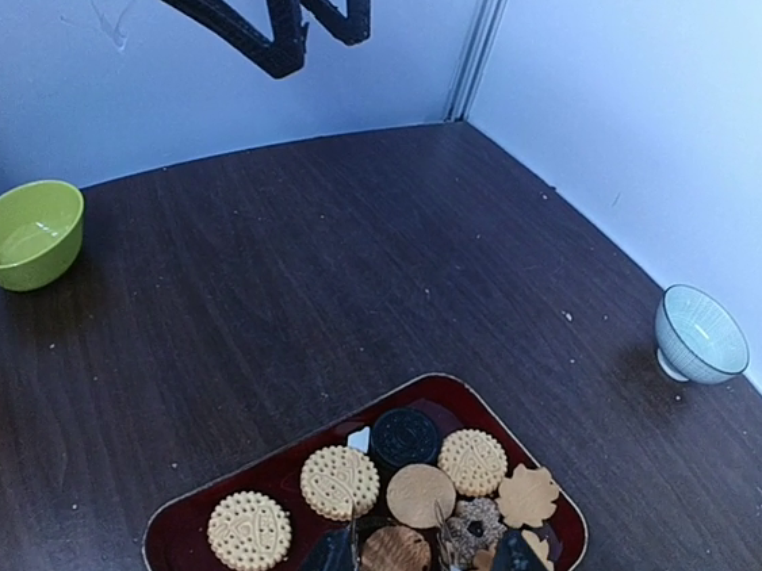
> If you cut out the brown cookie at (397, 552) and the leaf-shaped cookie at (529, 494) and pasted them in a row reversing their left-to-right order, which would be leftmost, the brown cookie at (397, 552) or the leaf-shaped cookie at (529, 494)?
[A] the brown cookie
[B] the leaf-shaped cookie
[B]
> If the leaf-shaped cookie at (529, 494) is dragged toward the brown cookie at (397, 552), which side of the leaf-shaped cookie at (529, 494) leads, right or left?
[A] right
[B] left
[B]
